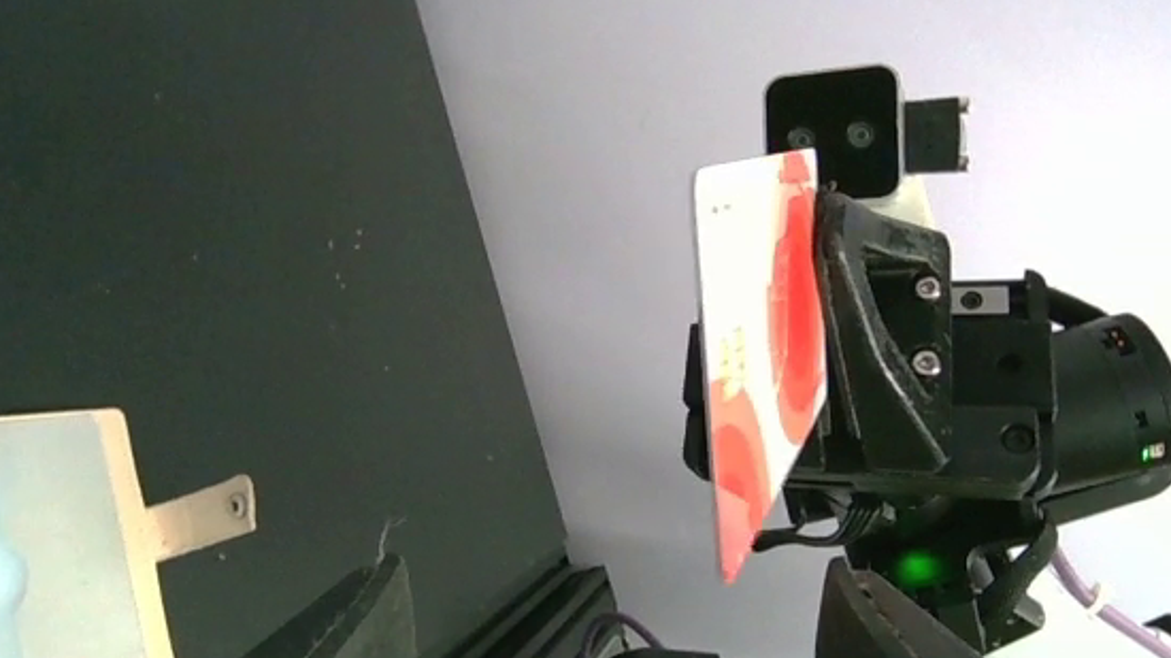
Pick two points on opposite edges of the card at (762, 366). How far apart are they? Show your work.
Actual size ≈ 5.8 cm
Edges: (753, 159), (769, 507)
Size in the image = sqrt((769 - 753)^2 + (507 - 159)^2) = 348 px
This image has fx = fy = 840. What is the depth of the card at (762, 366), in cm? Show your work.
Distance = focal length * actual size / size in the image = 840 * 5.8 / 348 = 14.0 cm
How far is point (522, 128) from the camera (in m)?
0.831
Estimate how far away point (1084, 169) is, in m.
0.707
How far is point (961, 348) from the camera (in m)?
0.236
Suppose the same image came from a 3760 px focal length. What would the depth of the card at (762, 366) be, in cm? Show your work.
Distance = focal length * actual size / size in the image = 3760 * 5.8 / 348 = 62.7 cm
